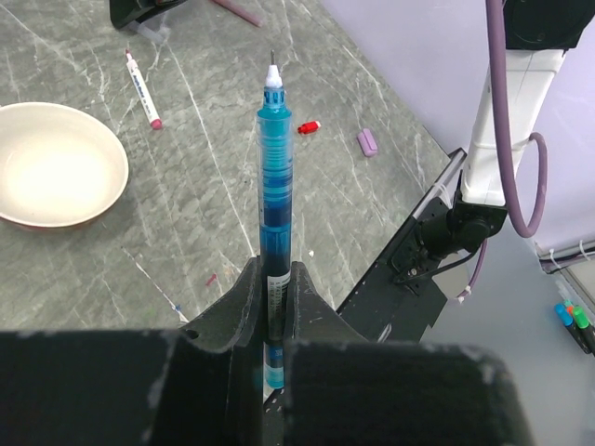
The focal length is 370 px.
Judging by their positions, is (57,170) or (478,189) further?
(478,189)

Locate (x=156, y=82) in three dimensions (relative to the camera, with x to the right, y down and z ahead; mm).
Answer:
(-174, -178, 450)

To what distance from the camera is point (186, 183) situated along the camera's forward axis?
41.7 centimetres

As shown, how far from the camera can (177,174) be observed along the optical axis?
41.6 cm

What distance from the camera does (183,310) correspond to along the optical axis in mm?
362

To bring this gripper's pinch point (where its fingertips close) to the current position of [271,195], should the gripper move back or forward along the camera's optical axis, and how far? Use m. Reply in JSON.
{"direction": "back", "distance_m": 0.049}

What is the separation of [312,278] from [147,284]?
0.637ft

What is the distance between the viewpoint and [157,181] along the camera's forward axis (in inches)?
15.76

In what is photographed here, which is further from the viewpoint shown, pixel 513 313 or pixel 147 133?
pixel 513 313

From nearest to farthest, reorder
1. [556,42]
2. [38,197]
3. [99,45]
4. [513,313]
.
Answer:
[556,42] → [38,197] → [99,45] → [513,313]

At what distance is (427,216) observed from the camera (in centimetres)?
60.5

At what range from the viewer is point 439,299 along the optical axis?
54.8cm

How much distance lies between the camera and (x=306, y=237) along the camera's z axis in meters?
0.473

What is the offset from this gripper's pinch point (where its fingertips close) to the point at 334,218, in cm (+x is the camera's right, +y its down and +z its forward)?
(5.9, -2.7, 36.2)

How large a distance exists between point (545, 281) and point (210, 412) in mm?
849

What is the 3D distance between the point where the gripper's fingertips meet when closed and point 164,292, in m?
0.249

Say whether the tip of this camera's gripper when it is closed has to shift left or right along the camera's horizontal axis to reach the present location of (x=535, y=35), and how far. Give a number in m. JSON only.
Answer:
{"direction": "right", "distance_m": 0.206}

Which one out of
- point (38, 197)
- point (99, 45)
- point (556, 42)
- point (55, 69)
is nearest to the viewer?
point (556, 42)

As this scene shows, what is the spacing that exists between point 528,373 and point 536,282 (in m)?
0.202

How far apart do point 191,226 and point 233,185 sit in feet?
0.260

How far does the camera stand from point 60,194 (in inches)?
13.14

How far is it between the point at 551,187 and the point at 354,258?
478 mm

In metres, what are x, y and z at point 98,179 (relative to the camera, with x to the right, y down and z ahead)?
(-0.189, -0.044, 0.345)

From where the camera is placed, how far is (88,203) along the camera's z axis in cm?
34.1

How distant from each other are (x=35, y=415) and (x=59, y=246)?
1.162 ft

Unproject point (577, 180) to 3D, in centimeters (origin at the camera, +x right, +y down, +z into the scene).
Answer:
(52.4, -8.3, 66.9)
